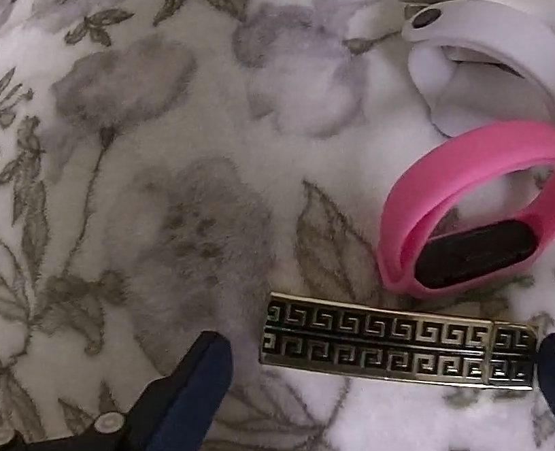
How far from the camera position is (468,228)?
0.123 meters

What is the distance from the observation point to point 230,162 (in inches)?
5.49

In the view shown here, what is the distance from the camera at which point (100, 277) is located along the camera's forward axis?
0.138 metres

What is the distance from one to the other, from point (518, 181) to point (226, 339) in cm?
10.7

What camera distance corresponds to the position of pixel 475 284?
112 mm

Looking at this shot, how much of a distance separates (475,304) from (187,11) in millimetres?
158

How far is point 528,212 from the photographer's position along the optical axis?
11.2cm

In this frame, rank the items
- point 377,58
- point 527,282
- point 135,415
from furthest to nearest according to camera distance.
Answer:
point 377,58
point 527,282
point 135,415

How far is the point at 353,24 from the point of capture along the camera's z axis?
0.474 ft

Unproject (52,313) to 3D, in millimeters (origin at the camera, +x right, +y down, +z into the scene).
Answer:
(-86, 32, 139)

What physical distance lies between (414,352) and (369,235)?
1.57 inches

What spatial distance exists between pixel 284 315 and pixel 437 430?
60mm

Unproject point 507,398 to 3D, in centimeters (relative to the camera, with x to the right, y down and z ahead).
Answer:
(7.0, 5.6, 11.0)

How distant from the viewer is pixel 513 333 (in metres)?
0.101

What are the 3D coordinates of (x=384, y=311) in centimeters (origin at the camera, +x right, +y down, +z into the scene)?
(2.8, 2.3, 10.9)

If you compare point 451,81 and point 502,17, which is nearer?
point 502,17

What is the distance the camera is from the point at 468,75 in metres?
0.128

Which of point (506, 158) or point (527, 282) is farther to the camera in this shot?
point (527, 282)

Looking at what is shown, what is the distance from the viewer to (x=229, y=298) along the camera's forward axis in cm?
13.0

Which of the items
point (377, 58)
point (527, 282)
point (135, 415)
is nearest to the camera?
point (135, 415)

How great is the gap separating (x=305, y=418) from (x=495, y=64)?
135mm

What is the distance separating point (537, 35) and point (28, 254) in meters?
0.188

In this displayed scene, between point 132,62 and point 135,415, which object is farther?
point 132,62
